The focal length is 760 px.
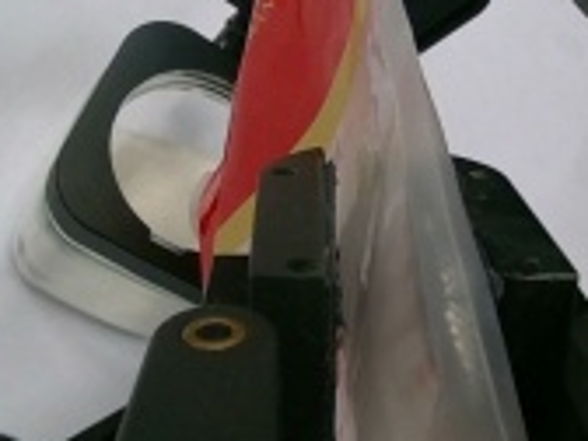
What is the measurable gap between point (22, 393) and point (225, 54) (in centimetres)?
13.2

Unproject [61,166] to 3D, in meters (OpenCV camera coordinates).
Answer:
(-0.062, -0.015, 0.202)

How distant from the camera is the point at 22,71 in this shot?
28.7 cm

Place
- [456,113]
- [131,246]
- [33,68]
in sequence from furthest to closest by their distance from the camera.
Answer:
[456,113] > [33,68] > [131,246]

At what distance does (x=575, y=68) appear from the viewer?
1.457 ft

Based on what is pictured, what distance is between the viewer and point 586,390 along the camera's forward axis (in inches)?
2.81

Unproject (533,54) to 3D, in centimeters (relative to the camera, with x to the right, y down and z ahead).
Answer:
(13.7, -9.5, 42.9)

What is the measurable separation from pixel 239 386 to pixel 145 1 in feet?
0.919

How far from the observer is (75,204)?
0.201m

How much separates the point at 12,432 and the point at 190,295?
89mm

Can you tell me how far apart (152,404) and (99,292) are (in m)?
0.193

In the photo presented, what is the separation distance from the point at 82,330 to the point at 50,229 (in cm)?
5.3

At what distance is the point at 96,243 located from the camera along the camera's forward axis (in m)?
0.206

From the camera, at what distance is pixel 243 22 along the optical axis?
9.24 inches

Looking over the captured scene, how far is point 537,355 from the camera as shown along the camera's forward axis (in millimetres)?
84

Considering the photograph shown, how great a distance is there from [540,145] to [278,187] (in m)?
0.337

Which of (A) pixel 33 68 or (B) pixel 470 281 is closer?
(B) pixel 470 281

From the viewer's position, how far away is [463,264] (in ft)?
0.266

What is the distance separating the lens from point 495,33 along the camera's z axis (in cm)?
41.9

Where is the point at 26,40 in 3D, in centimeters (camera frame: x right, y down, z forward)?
(-10.3, -7.0, 29.1)

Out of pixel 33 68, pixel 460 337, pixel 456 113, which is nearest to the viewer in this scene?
pixel 460 337

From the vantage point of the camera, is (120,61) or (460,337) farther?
(120,61)

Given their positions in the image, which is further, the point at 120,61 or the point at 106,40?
the point at 106,40
